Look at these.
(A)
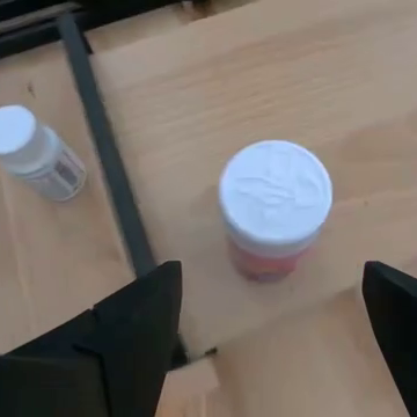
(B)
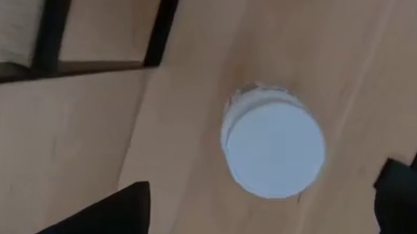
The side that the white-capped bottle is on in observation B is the right.
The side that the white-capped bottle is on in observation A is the left.
